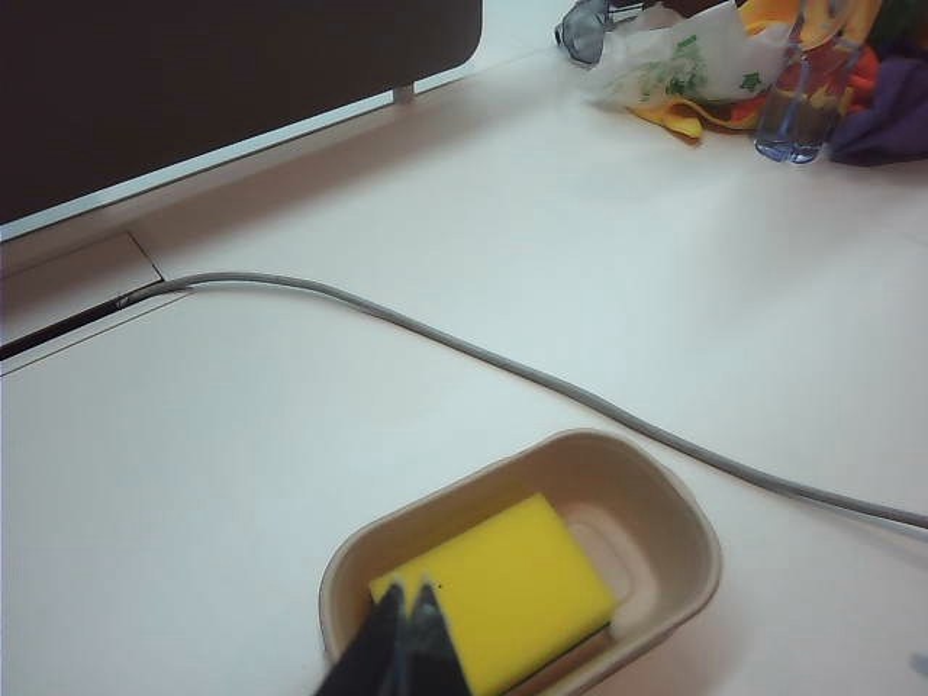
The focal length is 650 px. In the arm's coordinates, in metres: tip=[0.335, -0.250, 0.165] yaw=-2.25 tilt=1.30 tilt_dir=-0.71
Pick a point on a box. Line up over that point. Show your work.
Box: at (682, 511)
Where the gripper would land: below the picture
Offset right in the picture ≈ 0.129 m
Offset up in the picture ≈ 0.095 m
Picture right, in the arm's axes = (cos(yaw), sin(yaw)) = (cos(-2.25), sin(-2.25)) = (-0.628, -0.778)
Picture up, in the arm's axes = (-sin(yaw), cos(yaw)) = (0.778, -0.628)
Move = offset right × picture right + offset up × picture up = 0.129 × (-0.628, -0.778) + 0.095 × (0.778, -0.628) = (-0.007, -0.160) m
Target = tip + move = (0.335, -0.250) + (-0.007, -0.160) = (0.328, -0.410) m
Length of the move = √((-0.007)² + (-0.160)²) = 0.160 m
Lined up to begin with (within 0.02 m)? 0.160 ≥ 0.02, so no
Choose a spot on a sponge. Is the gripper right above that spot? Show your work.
Sponge: at (502, 586)
Where the gripper would land: below the picture
Offset right in the picture ≈ 0.036 m
Offset up in the picture ≈ 0.057 m
Picture right, in the arm's axes = (cos(yaw), sin(yaw)) = (cos(-2.25), sin(-2.25)) = (-0.628, -0.778)
Picture up, in the arm's axes = (-sin(yaw), cos(yaw)) = (0.778, -0.628)
Move = offset right × picture right + offset up × picture up = 0.036 × (-0.628, -0.778) + 0.057 × (0.778, -0.628) = (0.022, -0.064) m
Target = tip + move = (0.335, -0.250) + (0.022, -0.064) = (0.357, -0.314) m
Length of the move = √(0.022² + (-0.064)²) = 0.068 m
Lined up (within 0.02 m)? 0.068 ≥ 0.02, so no
